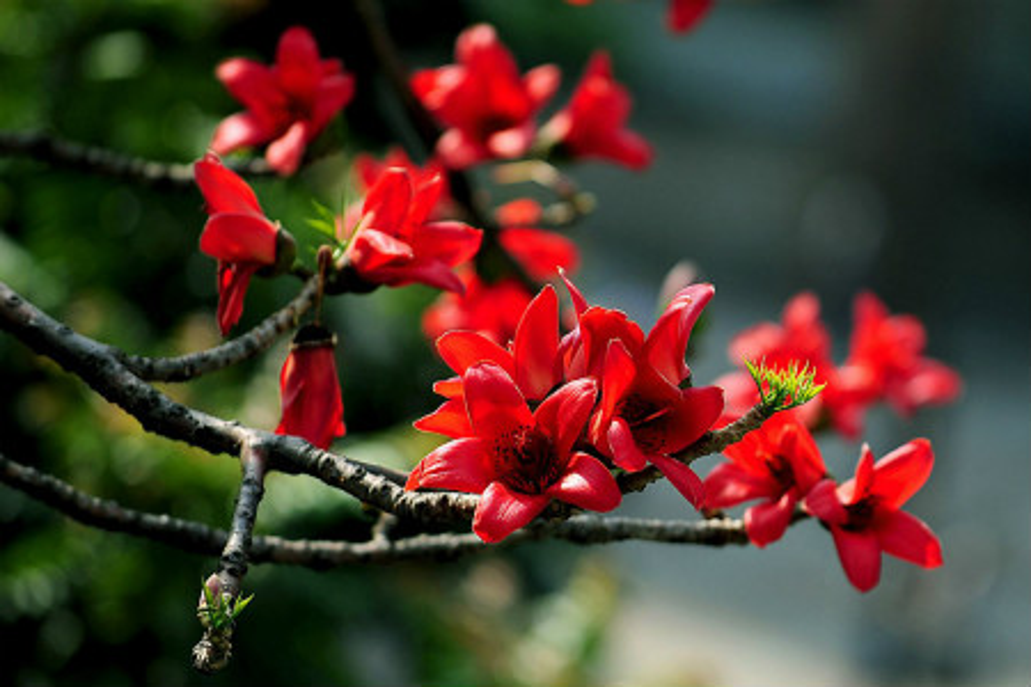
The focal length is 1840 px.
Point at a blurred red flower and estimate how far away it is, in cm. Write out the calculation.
Position in the image: (484, 99)
Opposite edges: (466, 166), (493, 28)
Size in the image = √((493 − 466)² + (166 − 28)²) = 141 px
Actual size ≈ 9.9 cm
Depth = focal length × actual size / size in the image = 1840 × 9.9 / 141 = 129.2 cm
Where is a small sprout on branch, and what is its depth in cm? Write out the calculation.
Position in the image: (216, 626)
Opposite edges: (209, 672), (216, 575)
Size in the image = √((216 − 209)² + (672 − 575)²) = 97 px
Actual size ≈ 3.9 cm
Depth = focal length × actual size / size in the image = 1840 × 3.9 / 97 = 74.0 cm
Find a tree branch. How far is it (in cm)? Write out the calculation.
Position in the image: (232, 564)
Opposite edges: (205, 672), (260, 443)
Size in the image = √((260 − 205)² + (672 − 443)²) = 236 px
Actual size ≈ 9.7 cm
Depth = focal length × actual size / size in the image = 1840 × 9.7 / 236 = 75.6 cm
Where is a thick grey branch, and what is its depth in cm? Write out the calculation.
Position in the image: (221, 351)
Opposite edges: (138, 376), (315, 298)
Size in the image = √((315 − 138)² + (376 − 298)²) = 193 px
Actual size ≈ 9.2 cm
Depth = focal length × actual size / size in the image = 1840 × 9.2 / 193 = 87.7 cm
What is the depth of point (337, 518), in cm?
167.7
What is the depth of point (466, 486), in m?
0.809
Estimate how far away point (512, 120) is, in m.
1.328
